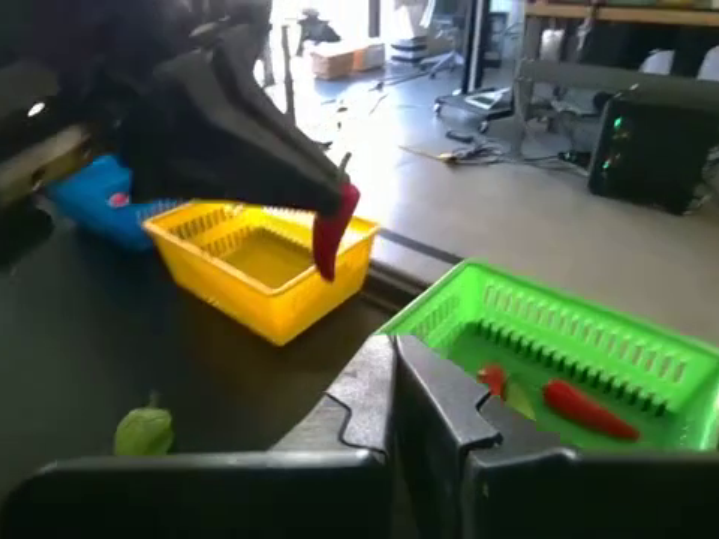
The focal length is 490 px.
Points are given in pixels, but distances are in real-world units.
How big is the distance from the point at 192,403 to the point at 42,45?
206 millimetres

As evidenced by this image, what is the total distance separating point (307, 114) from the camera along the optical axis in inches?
151.87

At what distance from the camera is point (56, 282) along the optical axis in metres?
0.408

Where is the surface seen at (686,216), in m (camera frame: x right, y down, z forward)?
(1.578, -0.256, 2.344)

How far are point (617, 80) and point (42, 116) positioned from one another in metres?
2.938

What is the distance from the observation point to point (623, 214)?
236.5 cm

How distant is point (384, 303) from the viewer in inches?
14.76

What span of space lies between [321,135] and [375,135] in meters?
0.374

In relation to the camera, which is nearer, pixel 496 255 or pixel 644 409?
pixel 644 409

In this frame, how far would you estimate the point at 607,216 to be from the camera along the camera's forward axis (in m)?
2.352

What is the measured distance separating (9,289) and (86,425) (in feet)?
0.626

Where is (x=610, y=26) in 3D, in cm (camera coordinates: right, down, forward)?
(139.0, -134.9, 268.9)

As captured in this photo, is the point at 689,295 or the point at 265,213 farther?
the point at 689,295

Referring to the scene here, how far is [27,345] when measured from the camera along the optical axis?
1.117 ft

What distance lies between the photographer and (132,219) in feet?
1.364

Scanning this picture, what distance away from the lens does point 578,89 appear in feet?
8.924

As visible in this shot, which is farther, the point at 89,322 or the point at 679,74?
the point at 679,74
